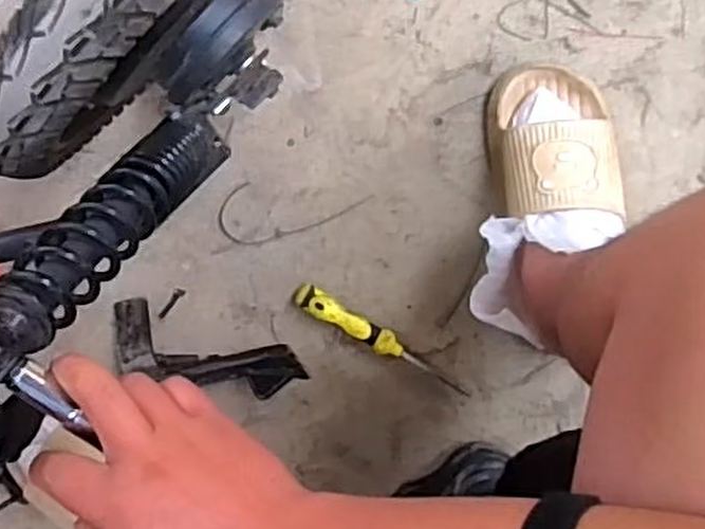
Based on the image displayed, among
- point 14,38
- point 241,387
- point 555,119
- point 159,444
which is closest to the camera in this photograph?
point 159,444

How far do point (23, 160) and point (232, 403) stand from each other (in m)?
0.42

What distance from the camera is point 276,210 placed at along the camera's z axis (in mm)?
864

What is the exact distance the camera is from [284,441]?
90.0 centimetres

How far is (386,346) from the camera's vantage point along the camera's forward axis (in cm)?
85.5

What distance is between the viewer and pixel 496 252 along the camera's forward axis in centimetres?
75.2

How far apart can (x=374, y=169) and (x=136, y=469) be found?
21.03 inches

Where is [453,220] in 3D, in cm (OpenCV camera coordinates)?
(11.0, -4.7, 86.1)

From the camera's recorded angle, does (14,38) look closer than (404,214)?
Yes

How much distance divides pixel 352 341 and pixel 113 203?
0.43 m

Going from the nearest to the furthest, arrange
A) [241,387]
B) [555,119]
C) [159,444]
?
[159,444] → [555,119] → [241,387]

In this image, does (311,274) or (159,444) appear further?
(311,274)

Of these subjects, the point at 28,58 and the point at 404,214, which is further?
the point at 404,214

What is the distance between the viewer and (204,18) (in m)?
0.59

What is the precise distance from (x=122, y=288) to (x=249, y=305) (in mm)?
148

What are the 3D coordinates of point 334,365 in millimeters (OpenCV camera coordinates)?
(-20, 113, 882)

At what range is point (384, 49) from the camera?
841 millimetres

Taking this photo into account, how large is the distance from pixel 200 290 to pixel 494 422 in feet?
1.18

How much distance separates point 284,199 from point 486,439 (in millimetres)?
349

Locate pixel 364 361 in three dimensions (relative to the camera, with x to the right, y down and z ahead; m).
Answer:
(0.013, 0.107, 0.874)

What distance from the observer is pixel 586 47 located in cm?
83.4

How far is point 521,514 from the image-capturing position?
0.32 m

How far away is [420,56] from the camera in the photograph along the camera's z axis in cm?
84.0
